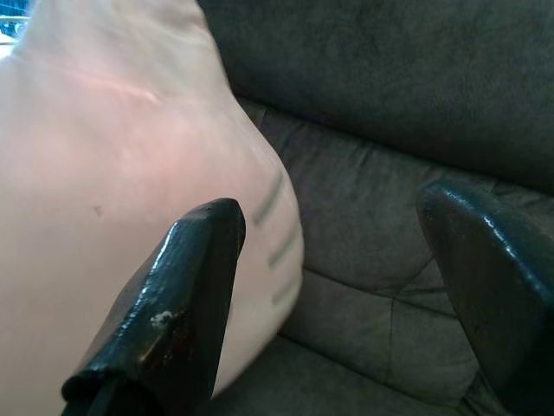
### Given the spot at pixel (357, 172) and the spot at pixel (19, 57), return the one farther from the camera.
The spot at pixel (357, 172).

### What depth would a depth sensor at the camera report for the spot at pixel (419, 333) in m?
0.467 m.

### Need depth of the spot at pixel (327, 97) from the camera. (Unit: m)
0.445 m.

